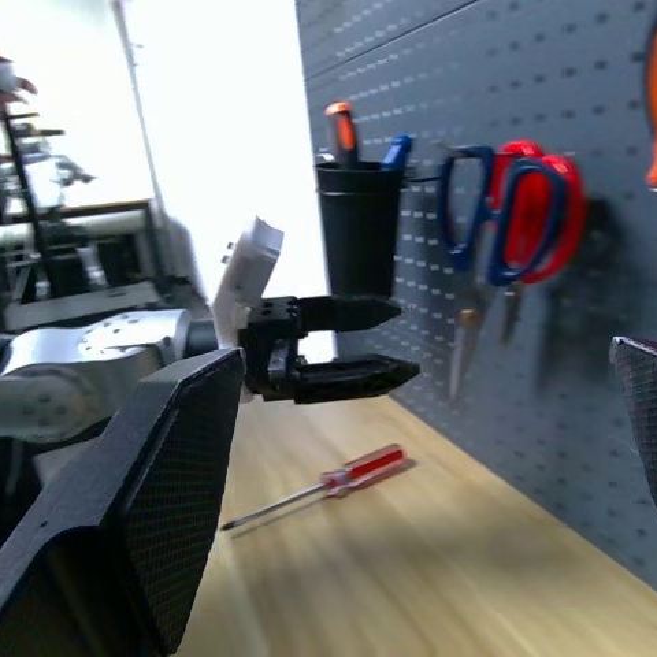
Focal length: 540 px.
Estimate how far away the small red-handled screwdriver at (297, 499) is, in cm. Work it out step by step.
Actual size ≈ 18.1 cm
Opposite edges: (225, 530), (404, 454)
Apparent size = √((404 - 225)² + (530 - 454)²) = 194 px
Distance = focal length × actual size / apparent size = 540 × 18.1 / 194 = 50.4 cm
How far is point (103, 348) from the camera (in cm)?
32.7
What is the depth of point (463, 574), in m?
0.40
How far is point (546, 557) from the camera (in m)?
0.40
